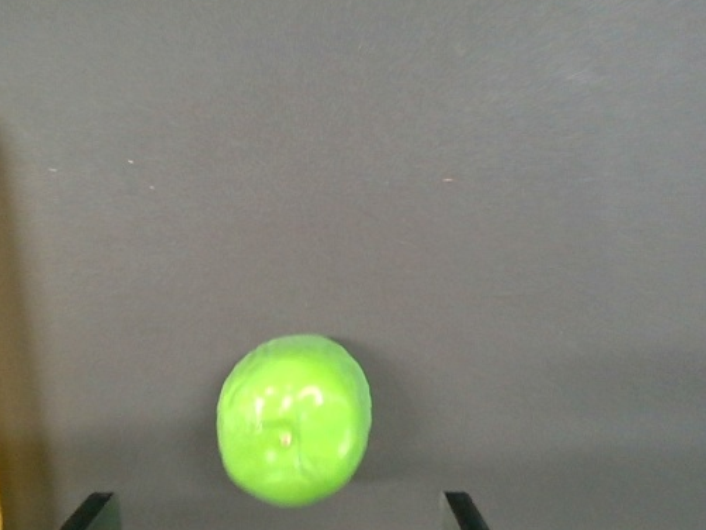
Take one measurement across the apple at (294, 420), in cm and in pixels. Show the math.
True span: about 6.8 cm
Opposite edges: (216, 420), (371, 420)
Span in pixels = 371 - 216 = 155 px
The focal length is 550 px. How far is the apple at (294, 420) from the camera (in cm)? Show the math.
Depth = focal length * true span / span in pixels = 550 * 6.8 / 155 = 24.1 cm
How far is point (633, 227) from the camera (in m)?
0.270
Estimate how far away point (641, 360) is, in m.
0.275
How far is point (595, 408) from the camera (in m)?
0.279
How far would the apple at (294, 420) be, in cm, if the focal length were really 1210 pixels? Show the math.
Depth = focal length * true span / span in pixels = 1210 * 6.8 / 155 = 53.1 cm
